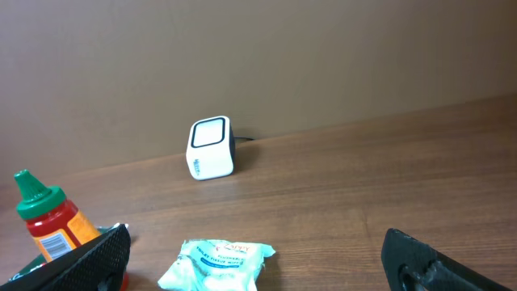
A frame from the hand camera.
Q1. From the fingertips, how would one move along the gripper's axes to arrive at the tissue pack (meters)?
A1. left by 0.043 m / down by 0.172 m / forward by 0.136 m

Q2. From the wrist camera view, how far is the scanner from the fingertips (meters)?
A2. 0.424 m

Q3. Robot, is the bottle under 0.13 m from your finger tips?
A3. no

